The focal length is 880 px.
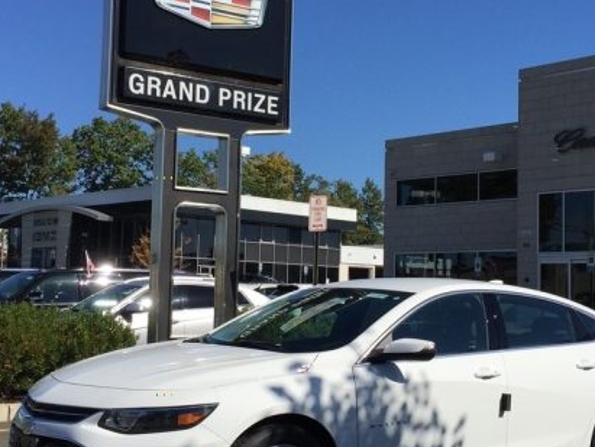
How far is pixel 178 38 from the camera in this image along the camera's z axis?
11.7 metres

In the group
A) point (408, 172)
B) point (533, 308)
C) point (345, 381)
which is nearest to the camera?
point (345, 381)

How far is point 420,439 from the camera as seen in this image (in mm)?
5432

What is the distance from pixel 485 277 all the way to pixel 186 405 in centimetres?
2986

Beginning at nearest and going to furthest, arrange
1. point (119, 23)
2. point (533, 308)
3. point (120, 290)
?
point (533, 308) → point (119, 23) → point (120, 290)

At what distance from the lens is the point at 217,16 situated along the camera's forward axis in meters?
12.0

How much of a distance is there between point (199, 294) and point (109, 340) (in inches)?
97.8

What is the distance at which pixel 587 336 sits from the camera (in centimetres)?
660

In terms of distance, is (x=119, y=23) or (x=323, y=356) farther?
(x=119, y=23)

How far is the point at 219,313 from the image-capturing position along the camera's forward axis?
1162 cm

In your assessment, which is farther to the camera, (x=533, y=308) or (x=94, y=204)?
(x=94, y=204)

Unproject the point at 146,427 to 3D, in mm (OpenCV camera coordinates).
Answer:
(-791, 1074, 4668)

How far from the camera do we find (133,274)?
54.2ft

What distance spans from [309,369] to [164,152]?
675 cm

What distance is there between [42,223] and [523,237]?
3257cm

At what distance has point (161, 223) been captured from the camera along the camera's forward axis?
1111cm

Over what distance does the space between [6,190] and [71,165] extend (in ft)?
18.3

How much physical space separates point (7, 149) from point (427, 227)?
4654cm

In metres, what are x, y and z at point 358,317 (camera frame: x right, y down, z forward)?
(0.40, 0.62, 5.81)

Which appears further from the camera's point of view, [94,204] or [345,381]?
[94,204]

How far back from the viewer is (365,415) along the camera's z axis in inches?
206

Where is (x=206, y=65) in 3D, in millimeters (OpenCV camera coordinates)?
(-1217, -2109, 11900)

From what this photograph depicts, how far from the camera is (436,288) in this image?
19.7 feet
